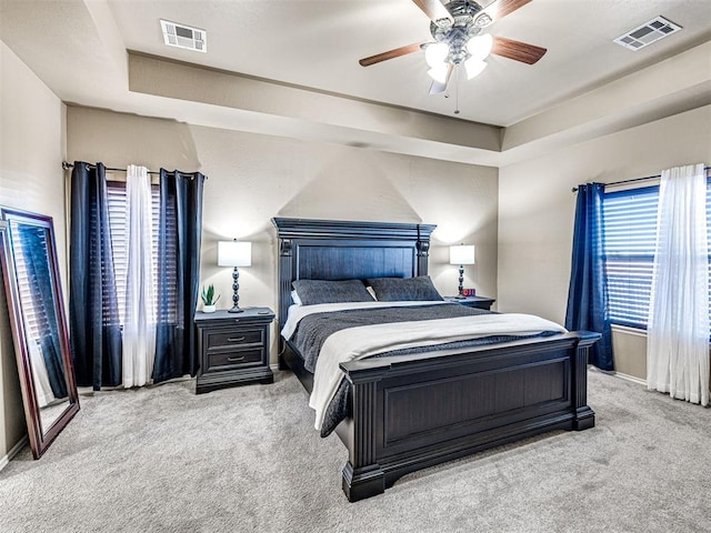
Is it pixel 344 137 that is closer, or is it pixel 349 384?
pixel 349 384

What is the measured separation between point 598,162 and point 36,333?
5385 millimetres

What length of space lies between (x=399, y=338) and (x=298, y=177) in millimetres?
2615

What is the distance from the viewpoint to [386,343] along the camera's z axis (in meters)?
2.12

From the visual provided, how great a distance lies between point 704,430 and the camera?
259 centimetres

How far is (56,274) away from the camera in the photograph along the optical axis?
2.79m

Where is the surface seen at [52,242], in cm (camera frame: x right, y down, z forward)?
(-238, -19, 282)

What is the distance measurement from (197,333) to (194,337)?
82 mm

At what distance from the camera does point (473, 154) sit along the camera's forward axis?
4.67 metres

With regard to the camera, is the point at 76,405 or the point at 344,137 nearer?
the point at 76,405

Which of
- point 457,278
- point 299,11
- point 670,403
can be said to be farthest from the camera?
point 457,278

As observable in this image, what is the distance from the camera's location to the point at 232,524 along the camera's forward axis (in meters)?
1.69

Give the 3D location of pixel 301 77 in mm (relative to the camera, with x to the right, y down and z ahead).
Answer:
(-499, -1756, 3316)

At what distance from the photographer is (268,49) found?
288cm

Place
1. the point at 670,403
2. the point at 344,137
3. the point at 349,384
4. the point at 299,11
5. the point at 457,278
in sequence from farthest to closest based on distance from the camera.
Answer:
the point at 457,278
the point at 344,137
the point at 670,403
the point at 299,11
the point at 349,384

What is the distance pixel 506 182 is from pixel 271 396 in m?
4.28

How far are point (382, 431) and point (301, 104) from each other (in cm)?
303

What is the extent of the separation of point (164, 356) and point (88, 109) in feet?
7.95

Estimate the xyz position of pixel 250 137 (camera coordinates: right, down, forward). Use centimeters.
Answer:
(-115, -141, 391)

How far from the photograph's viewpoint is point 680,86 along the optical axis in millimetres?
2873

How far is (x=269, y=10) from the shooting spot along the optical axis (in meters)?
2.42

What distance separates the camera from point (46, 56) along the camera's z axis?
2461 mm

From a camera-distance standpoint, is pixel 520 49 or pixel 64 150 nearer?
pixel 520 49
